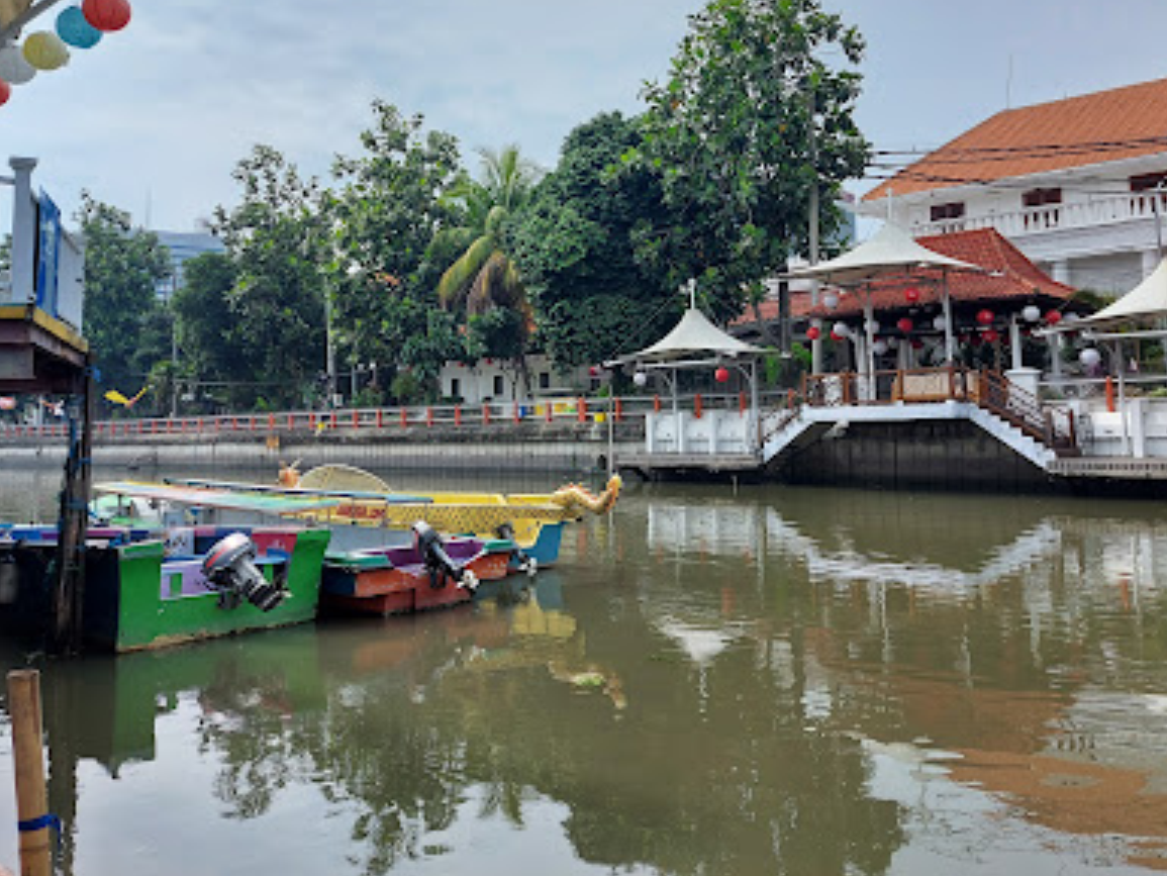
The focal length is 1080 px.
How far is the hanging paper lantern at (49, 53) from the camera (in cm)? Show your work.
Edge pixels: (21, 51), (70, 51)
Actual size: about 31.9 cm
Size in the image = 70 - 21 = 49 px
Distance = focal length * actual size / size in the image = 1080 * 31.9 / 49 = 703.1 cm
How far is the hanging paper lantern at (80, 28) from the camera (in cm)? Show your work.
Edge pixels: (61, 10), (93, 47)
Actual size: about 32.0 cm
Size in the image = sqrt((93 - 61)^2 + (47 - 10)^2) = 49 px
Distance = focal length * actual size / size in the image = 1080 * 32.0 / 49 = 705.3 cm
